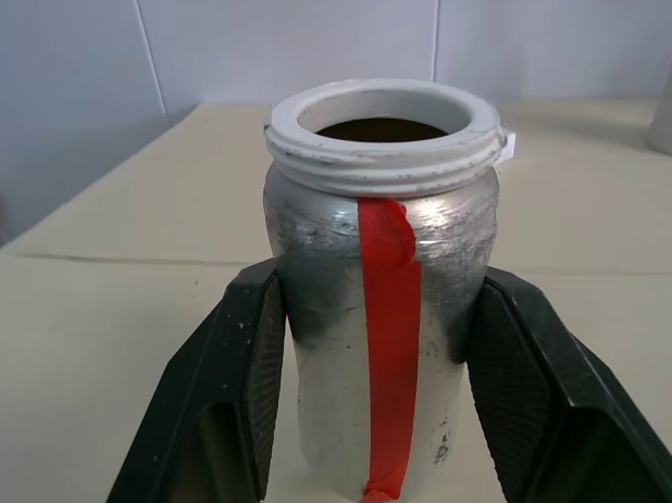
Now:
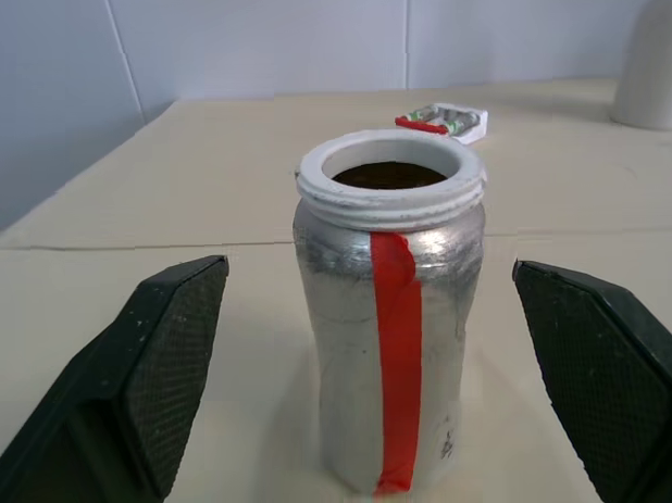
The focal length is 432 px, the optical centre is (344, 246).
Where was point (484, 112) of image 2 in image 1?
[512, 133]
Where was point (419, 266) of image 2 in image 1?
moved
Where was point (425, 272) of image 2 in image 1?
moved
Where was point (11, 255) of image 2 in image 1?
[15, 262]
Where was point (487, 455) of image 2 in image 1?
out of view
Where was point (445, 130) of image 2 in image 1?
hidden
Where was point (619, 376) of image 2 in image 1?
on the gripper
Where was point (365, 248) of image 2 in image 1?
moved
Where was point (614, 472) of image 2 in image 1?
on the gripper
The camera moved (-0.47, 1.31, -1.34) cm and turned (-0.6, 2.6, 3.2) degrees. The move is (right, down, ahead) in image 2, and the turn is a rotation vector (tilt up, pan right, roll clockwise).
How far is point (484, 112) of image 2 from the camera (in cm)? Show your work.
In image 1: (512, 133)
Lens distortion: small
Without the rotation = (512, 133) rotated by (0.6, -2.6, -3.2) degrees = (484, 121)
Shift in y = 121 − 112 = 9 px, too small to triangulate
Depth ≈ 41.0 cm
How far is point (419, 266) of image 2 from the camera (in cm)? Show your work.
In image 1: it moved, so can't triangulate
Depth ≈ 8.5 cm
